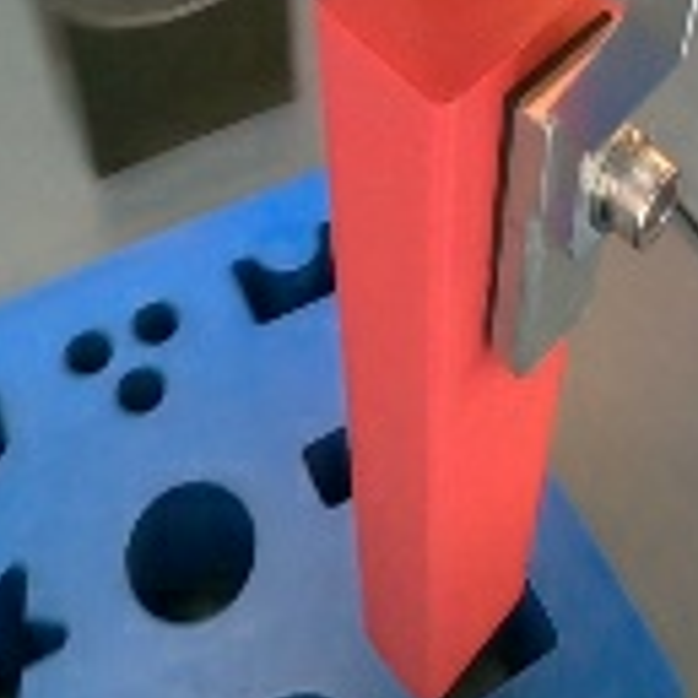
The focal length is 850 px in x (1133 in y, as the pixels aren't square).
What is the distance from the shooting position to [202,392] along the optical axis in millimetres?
320

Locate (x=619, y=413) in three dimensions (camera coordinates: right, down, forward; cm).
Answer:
(12.3, 2.2, 37.7)

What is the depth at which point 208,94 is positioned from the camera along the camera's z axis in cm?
47.3

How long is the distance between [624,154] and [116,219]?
370mm

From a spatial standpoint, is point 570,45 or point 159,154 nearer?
point 570,45

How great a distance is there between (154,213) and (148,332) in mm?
112

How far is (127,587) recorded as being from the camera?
27.8 cm

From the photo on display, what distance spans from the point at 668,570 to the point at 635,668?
84 mm

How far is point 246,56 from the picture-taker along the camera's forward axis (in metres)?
0.472

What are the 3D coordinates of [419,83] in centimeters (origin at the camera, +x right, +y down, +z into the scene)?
(1.0, -2.7, 11.5)

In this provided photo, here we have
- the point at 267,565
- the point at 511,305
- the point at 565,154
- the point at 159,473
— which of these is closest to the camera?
the point at 565,154

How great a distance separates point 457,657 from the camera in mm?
224

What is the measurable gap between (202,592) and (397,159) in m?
0.230

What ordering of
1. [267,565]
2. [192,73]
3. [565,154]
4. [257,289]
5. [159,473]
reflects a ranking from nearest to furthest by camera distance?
[565,154], [267,565], [159,473], [257,289], [192,73]

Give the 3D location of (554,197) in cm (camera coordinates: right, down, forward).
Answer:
(2.9, -1.6, 11.8)

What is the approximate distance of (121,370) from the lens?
327 mm

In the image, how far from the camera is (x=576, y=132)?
0.114m

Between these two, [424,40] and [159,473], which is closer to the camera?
[424,40]

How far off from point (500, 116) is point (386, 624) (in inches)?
4.97

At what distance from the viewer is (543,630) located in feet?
0.907

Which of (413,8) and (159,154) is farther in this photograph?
(159,154)

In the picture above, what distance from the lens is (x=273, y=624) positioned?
27.0 centimetres

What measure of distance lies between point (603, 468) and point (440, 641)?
177 millimetres
